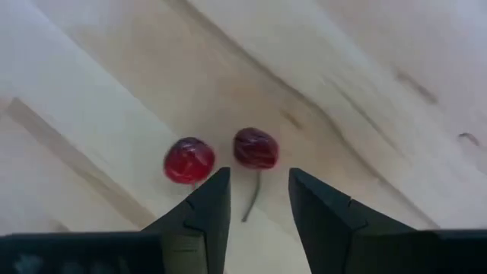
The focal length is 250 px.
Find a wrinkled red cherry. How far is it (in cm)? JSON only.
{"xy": [190, 156], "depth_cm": 10.9}
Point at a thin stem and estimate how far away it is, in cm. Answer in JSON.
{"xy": [257, 181], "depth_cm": 12.6}
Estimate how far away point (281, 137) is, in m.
0.121
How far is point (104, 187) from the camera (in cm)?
13.5
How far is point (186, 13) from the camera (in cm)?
11.3
